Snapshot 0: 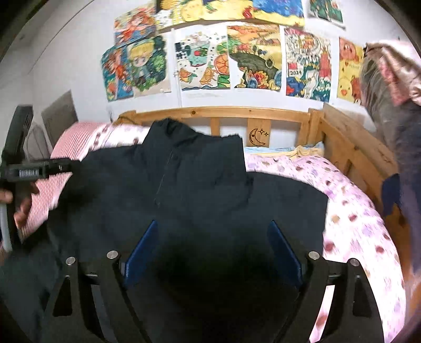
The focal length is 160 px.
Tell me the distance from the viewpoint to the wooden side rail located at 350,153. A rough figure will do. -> About 397 mm.
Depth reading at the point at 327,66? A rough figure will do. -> About 504 mm.
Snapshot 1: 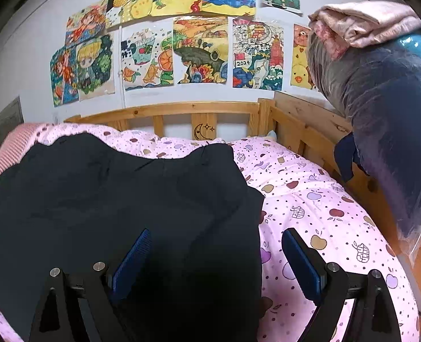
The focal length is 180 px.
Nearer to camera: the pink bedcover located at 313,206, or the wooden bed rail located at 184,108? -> The pink bedcover.
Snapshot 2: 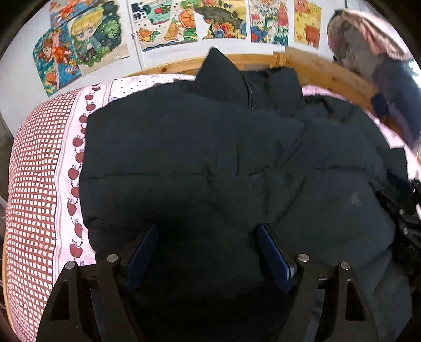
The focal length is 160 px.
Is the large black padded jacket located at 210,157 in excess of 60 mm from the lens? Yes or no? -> Yes.
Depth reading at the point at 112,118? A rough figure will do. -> About 158 mm.
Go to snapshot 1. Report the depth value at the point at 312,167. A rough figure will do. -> About 269 mm.
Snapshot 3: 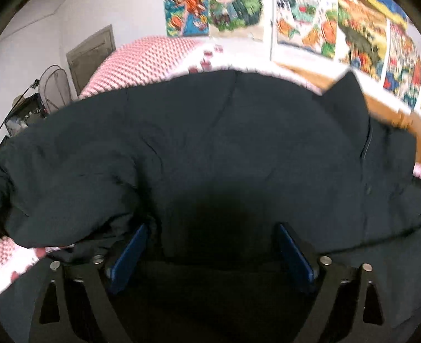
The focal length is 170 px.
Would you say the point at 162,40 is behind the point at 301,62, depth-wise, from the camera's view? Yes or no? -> No.
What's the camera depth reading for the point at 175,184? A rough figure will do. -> About 123 mm.
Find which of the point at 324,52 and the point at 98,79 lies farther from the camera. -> The point at 324,52.
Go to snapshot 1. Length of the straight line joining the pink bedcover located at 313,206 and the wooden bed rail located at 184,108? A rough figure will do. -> About 711 mm.
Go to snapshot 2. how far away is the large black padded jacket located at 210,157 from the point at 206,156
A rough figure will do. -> About 4 mm.
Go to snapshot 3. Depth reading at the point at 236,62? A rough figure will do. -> About 223 mm.
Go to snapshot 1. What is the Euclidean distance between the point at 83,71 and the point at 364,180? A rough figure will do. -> About 1186 mm.
